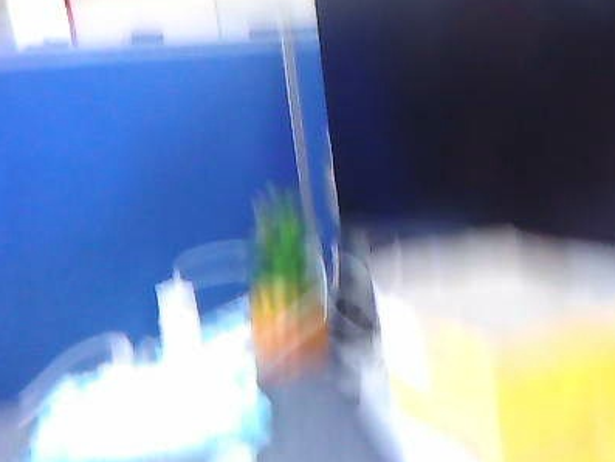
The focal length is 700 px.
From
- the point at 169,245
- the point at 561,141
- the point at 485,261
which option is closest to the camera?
the point at 485,261

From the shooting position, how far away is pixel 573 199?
25.25 inches

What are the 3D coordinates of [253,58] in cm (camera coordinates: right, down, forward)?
(-7.4, -23.8, 97.5)

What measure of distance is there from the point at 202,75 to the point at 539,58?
1.533ft

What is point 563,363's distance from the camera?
299 millimetres

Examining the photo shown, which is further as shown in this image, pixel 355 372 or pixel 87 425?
pixel 355 372

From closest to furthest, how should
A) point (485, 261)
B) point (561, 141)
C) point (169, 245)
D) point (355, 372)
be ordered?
1. point (485, 261)
2. point (561, 141)
3. point (355, 372)
4. point (169, 245)

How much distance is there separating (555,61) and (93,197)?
553 mm

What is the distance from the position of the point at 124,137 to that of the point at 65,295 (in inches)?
7.90

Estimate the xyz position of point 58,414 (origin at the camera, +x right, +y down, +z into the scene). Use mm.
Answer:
(-244, 180, 727)

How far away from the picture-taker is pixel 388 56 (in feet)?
2.432

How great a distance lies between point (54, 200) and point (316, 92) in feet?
1.324

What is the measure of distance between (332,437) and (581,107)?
15.30 inches

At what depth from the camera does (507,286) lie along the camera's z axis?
1.436 feet

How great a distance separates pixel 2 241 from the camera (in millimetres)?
816

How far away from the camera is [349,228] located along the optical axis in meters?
0.863

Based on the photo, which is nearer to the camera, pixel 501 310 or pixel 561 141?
pixel 501 310

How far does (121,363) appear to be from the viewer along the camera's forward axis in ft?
2.974

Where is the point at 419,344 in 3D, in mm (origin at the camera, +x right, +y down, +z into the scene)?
(59, 60, 369)

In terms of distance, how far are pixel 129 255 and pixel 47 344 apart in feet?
0.456

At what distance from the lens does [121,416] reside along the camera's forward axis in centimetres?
71.1

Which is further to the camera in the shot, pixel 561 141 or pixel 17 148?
pixel 17 148

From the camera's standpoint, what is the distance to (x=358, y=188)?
2.722 feet
